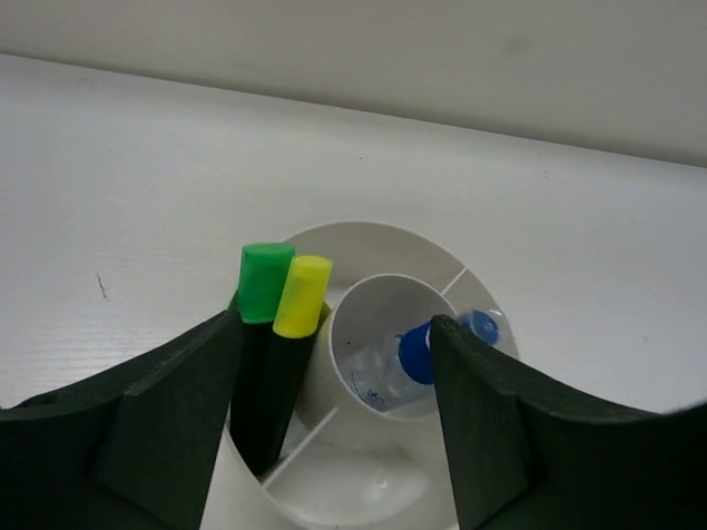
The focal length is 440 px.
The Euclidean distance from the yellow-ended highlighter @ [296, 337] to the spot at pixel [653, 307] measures 0.363 metres.
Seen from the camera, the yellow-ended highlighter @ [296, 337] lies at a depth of 0.179 metres.
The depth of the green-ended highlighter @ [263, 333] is 0.183 metres.
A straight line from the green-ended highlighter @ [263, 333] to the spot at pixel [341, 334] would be 0.033 metres long.
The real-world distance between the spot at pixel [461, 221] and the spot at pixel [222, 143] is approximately 0.211 metres.
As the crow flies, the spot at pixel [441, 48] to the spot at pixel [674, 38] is 0.200 metres.
